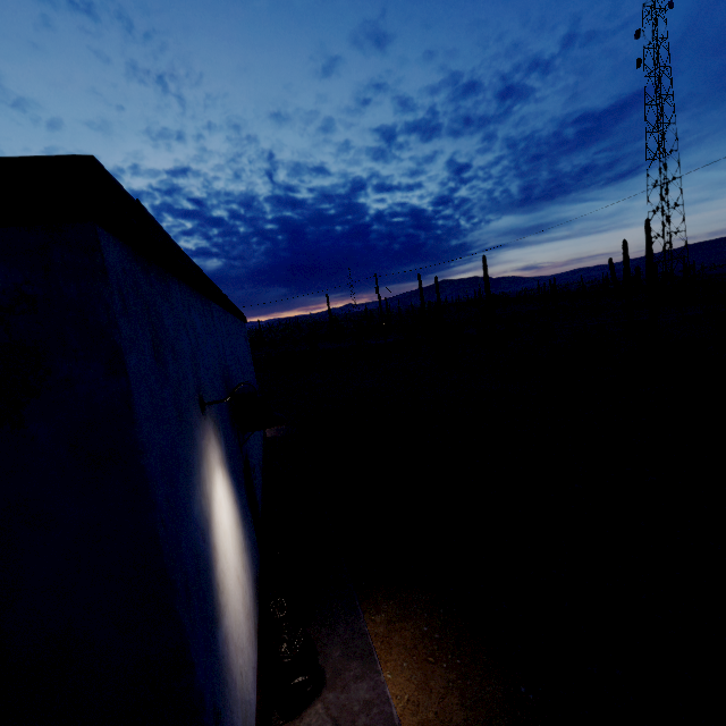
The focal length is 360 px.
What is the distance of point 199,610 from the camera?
87.7 inches

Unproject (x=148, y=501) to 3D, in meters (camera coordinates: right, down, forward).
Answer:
(-1.10, 0.71, 1.86)

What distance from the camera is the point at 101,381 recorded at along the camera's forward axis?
5.81ft

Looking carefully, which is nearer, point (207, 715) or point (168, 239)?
point (207, 715)

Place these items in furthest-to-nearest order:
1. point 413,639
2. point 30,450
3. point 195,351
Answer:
point 413,639 → point 195,351 → point 30,450

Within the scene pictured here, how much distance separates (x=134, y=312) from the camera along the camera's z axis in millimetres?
2051

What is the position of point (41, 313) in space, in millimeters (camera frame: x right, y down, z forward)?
(-1495, -229, 1688)

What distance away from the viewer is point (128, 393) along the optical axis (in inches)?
71.0

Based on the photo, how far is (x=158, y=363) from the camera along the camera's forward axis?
2.32 m

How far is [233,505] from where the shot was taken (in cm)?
411

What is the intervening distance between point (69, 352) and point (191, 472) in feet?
4.05

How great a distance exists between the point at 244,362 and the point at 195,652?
8557 millimetres

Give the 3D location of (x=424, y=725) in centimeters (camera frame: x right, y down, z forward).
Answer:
(63, 371, 372)

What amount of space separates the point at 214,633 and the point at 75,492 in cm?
146

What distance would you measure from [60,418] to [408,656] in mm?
4817

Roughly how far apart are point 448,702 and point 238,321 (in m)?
9.69

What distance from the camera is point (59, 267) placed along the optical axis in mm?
1693

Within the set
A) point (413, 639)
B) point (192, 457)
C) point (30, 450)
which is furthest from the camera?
point (413, 639)

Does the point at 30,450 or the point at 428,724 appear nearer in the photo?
the point at 30,450

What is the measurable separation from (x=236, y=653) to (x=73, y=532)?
6.57ft

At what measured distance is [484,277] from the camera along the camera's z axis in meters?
39.1

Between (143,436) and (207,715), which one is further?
(207,715)

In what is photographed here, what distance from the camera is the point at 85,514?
179 cm
